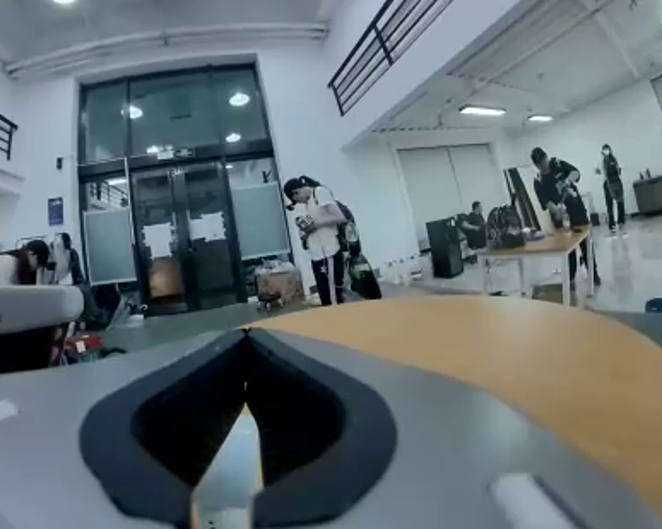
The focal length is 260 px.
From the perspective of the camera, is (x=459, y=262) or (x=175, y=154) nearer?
(x=175, y=154)

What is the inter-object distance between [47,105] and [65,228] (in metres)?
1.99

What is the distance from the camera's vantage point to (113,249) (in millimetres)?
2735

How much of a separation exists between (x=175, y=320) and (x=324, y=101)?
3.79 metres

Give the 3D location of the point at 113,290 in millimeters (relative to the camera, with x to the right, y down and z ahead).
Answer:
(-2888, 506, 2771)

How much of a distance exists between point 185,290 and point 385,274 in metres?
2.77

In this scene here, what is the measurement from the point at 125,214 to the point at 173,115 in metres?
1.66

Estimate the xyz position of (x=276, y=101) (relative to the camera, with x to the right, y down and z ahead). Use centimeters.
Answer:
(-68.9, -232.2, 317.9)

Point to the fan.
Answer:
(226, 468)

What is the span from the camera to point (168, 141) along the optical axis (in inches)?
112.75

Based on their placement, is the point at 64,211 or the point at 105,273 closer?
the point at 64,211

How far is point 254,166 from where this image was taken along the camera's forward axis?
341.8cm

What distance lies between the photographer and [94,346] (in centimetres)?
125.8

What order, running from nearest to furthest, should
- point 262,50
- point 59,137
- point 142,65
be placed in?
point 59,137 < point 142,65 < point 262,50

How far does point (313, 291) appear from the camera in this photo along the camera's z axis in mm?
3389

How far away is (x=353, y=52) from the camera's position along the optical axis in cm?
281.6

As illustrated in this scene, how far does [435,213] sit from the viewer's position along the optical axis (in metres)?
4.28

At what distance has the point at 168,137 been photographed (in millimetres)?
2857
